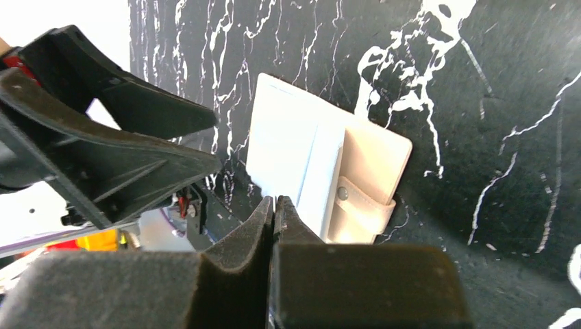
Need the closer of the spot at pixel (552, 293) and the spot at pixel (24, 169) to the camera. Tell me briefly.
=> The spot at pixel (552, 293) is closest.
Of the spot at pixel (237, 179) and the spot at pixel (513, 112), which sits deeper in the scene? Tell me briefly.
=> The spot at pixel (237, 179) is the more distant one.
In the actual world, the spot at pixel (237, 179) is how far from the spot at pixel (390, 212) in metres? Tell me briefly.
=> Around 0.197 m, point to point.
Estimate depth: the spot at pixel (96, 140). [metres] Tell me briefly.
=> That's 0.160 m.
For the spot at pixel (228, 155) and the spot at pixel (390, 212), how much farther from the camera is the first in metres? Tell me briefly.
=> 0.161 m farther.
